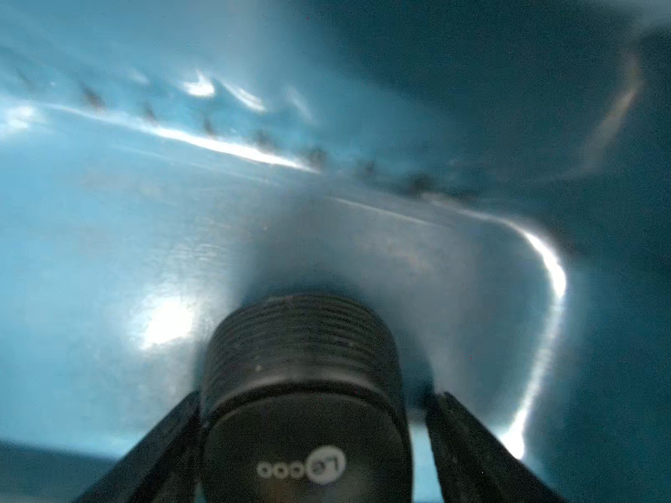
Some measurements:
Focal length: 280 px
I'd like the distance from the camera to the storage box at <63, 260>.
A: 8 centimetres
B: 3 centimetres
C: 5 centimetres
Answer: A
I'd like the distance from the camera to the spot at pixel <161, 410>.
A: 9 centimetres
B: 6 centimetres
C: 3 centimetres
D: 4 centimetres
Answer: A
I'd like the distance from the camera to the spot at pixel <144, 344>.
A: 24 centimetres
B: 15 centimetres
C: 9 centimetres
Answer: C
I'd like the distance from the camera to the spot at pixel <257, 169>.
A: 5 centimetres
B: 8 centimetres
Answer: B
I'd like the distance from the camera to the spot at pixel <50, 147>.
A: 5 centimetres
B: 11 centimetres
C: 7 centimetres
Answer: C
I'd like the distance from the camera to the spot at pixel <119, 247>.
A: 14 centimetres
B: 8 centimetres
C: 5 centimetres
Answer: B
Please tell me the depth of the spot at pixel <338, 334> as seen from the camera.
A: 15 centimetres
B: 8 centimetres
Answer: B
